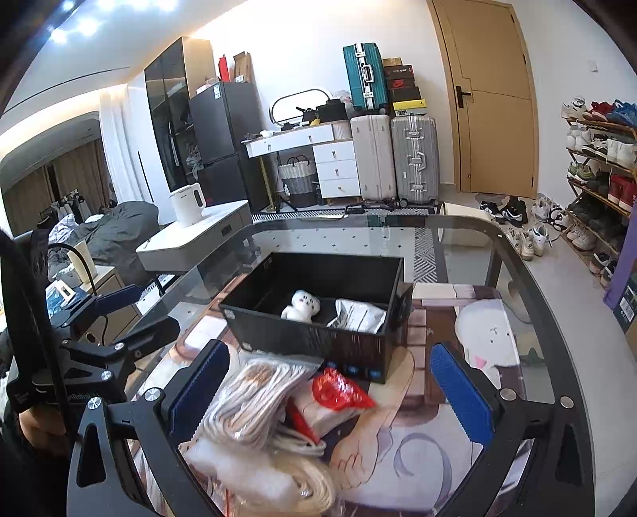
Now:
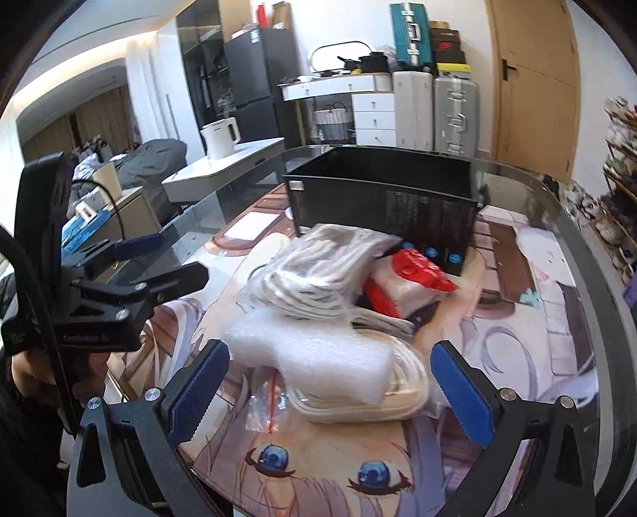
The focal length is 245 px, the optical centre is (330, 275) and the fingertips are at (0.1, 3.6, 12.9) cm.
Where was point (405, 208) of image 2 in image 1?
[320, 340]
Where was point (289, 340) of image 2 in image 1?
[225, 465]
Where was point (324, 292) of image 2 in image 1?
[241, 441]
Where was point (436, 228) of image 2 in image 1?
[351, 354]
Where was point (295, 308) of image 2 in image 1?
[226, 445]
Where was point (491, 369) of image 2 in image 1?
[403, 473]
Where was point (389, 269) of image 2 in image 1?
[310, 393]
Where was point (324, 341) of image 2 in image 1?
[247, 470]
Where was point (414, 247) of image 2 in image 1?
[336, 366]
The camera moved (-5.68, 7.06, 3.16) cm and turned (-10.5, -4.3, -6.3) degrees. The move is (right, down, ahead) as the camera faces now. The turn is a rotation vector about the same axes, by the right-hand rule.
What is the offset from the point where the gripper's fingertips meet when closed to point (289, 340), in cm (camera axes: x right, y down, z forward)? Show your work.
Same point in image 1: (225, 465)
Lens distortion: too large to triangulate
Depth by eye ≈ 11.7 cm
Right of the camera = (x - centre x) * depth / focal length = (289 - 330) * 11.7 / 245 = -2.0 cm
Down from the camera = (y - centre y) * depth / focal length = (340 - 275) * 11.7 / 245 = 3.1 cm
Offset = (right, down, depth) - fingertips = (-2.0, 3.1, 11.7) - (0.1, 3.6, 12.9) = (-2.1, -0.5, -1.2) cm
Would the fingertips close on that exact spot? maybe
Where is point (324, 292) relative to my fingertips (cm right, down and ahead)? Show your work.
Same point in image 1: (241, 441)
Lens distortion: too large to triangulate
Depth by eye ≈ 11.7 cm
Right of the camera = (x - centre x) * depth / focal length = (324 - 330) * 11.7 / 245 = -0.3 cm
Down from the camera = (y - centre y) * depth / focal length = (292 - 275) * 11.7 / 245 = 0.8 cm
Offset = (right, down, depth) - fingertips = (-0.3, 0.8, 11.7) - (0.1, 3.6, 12.9) = (-0.4, -2.8, -1.2) cm
Would the fingertips close on that exact spot? no
